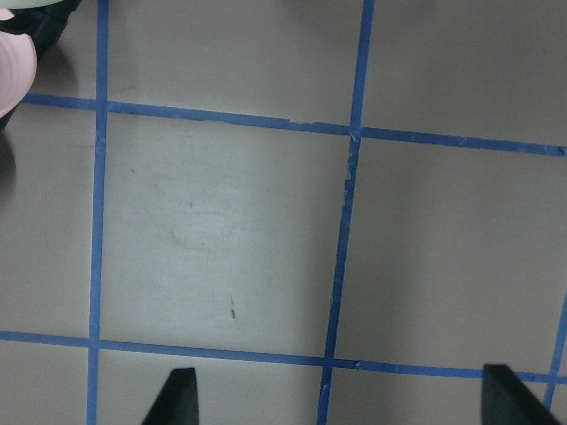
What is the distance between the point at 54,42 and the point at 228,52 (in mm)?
158

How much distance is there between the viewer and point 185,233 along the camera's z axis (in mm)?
461

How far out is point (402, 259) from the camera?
464mm

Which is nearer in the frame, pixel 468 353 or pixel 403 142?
pixel 403 142

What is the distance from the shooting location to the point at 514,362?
484mm

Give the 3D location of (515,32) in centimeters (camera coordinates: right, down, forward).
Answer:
(21.6, -16.7, 42.3)

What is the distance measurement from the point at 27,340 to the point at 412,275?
1.304 ft

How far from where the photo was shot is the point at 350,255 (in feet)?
1.52

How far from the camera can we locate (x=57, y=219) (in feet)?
1.51

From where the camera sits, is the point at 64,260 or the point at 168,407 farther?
the point at 64,260

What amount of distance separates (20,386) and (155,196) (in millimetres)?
249

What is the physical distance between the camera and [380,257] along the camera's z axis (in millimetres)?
464

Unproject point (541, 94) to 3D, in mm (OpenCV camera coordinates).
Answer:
(246, -112, 433)

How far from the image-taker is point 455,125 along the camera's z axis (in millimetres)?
440

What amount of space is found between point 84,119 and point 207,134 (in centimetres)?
11.5

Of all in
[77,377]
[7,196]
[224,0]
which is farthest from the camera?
[77,377]

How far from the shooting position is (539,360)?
0.48 metres

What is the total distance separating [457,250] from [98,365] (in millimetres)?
386

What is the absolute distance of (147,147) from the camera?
0.45 m

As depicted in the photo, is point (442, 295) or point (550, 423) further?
point (442, 295)

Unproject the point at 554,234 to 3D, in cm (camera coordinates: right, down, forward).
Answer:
(27.3, 2.2, 45.8)

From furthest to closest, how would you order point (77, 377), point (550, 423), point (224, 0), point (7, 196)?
1. point (77, 377)
2. point (7, 196)
3. point (224, 0)
4. point (550, 423)

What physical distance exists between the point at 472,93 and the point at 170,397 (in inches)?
15.96
